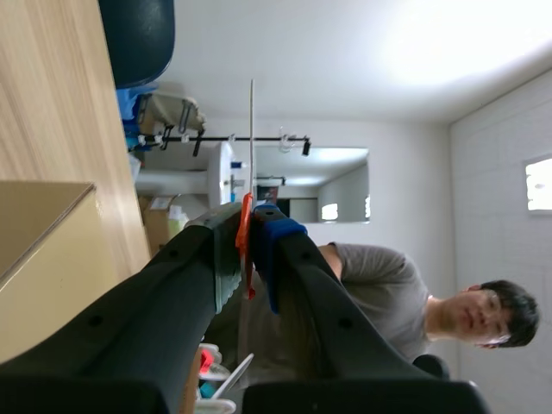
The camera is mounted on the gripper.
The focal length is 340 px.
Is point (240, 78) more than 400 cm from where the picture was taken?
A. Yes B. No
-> B. No
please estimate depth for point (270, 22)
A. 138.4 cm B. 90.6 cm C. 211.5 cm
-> A. 138.4 cm
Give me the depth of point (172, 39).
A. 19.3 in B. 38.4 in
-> A. 19.3 in
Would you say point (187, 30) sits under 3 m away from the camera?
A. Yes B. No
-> A. Yes
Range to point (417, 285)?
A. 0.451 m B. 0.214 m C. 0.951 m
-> C. 0.951 m
